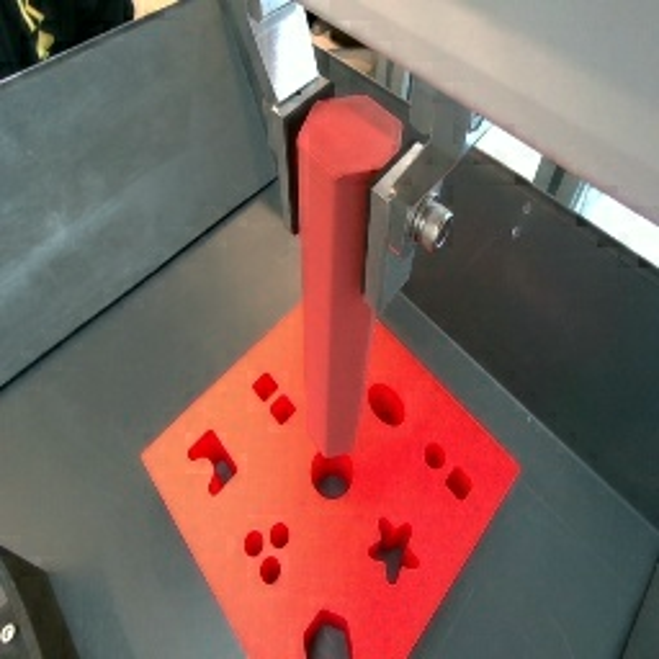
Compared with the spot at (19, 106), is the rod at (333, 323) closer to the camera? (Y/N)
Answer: Y
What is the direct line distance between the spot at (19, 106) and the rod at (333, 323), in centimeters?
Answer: 46.1 centimeters
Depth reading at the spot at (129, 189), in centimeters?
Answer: 48.5 centimeters
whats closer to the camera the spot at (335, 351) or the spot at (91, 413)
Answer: the spot at (335, 351)
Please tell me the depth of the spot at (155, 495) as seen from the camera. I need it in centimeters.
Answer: 37.7 centimeters
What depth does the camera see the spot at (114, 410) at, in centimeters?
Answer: 41.8 centimeters
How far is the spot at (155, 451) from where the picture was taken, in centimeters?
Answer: 34.5 centimeters
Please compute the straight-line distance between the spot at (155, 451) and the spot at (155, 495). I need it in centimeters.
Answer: 5.2 centimeters
